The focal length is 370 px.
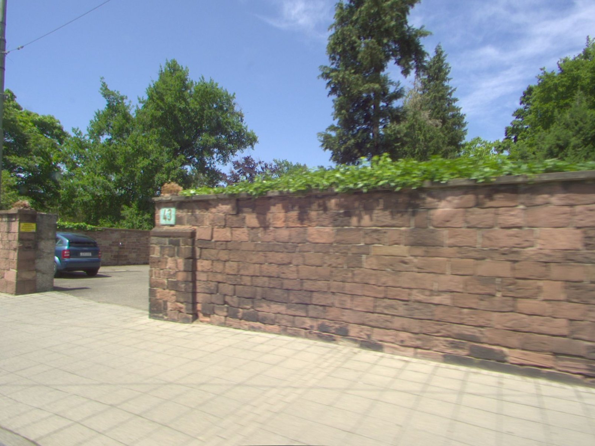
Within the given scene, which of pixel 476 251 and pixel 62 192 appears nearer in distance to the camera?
pixel 476 251

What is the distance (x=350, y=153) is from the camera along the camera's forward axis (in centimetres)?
1044

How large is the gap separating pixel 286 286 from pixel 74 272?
12.3 metres

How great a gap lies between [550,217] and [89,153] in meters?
36.5

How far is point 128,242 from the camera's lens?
19416 millimetres

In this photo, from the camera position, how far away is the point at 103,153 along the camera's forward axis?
29726mm

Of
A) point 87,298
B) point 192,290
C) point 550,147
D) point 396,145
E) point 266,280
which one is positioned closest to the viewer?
point 266,280

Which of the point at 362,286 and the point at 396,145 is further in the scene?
the point at 396,145

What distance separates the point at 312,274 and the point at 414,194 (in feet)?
5.44

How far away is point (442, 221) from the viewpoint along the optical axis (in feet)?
13.8

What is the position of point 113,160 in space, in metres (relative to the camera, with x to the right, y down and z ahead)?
(-15.14, -4.98, 29.62)

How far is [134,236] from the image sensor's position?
64.6ft

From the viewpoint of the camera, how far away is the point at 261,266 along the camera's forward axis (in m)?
5.39

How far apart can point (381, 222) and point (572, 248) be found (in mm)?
1882

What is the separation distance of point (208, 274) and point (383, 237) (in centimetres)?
293

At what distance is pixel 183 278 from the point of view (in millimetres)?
5970

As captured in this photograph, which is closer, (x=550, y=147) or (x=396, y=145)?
(x=396, y=145)

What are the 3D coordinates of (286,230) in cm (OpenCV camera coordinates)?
(-17, 11, 521)

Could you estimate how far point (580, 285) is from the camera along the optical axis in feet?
11.8

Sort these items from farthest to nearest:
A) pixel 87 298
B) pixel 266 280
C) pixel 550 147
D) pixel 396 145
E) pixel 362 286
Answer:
pixel 550 147, pixel 396 145, pixel 87 298, pixel 266 280, pixel 362 286

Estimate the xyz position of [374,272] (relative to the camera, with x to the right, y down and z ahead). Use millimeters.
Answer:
(947, 595, 4558)

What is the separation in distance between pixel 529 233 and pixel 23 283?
10146 mm

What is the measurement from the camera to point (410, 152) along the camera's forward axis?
1993cm
